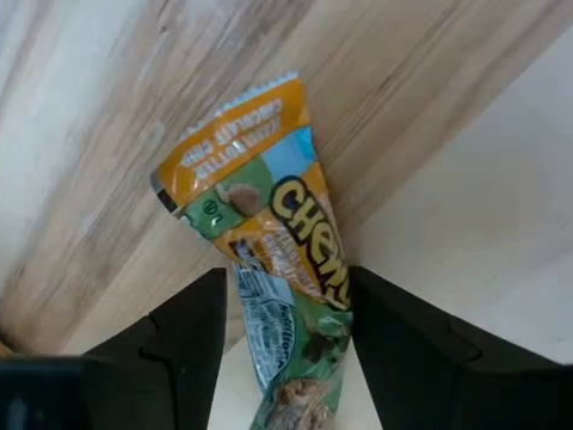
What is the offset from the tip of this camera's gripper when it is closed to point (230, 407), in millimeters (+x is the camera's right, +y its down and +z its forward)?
(-21, 48, 24)

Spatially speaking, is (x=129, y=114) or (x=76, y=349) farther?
(x=76, y=349)

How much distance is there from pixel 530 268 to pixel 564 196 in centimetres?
1.9

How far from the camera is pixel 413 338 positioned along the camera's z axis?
71mm

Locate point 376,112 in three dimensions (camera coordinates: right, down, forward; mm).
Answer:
(20, -22, 87)

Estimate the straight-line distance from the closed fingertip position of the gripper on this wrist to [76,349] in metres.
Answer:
0.080

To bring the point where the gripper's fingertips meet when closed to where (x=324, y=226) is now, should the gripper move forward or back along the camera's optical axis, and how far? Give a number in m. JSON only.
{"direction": "back", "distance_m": 0.018}

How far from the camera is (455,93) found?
0.276ft

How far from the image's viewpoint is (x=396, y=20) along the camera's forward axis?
0.079m

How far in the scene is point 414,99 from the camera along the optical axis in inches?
3.36

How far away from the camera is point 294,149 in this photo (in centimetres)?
8.7

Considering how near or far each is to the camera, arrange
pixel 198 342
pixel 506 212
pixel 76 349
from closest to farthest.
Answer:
pixel 198 342 < pixel 506 212 < pixel 76 349

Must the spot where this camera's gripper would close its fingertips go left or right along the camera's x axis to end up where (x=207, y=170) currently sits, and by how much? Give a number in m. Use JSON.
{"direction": "left", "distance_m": 0.019}

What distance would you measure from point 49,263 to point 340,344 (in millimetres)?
89

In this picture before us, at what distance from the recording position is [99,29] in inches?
3.27

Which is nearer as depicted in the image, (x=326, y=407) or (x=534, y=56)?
(x=534, y=56)

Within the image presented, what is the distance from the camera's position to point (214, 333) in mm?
84

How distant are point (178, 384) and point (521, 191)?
8.4cm

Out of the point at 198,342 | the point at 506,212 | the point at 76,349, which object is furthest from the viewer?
the point at 76,349

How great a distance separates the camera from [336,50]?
0.269ft

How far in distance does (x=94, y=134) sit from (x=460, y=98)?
0.085 meters

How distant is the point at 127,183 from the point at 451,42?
3.21 inches

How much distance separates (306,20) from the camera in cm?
8.0

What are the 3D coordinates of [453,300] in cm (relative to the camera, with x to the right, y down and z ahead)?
(4.4, 2.3, 10.7)

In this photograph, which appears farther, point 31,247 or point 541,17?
point 31,247

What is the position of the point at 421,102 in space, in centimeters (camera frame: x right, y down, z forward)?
(2.9, -2.4, 8.5)
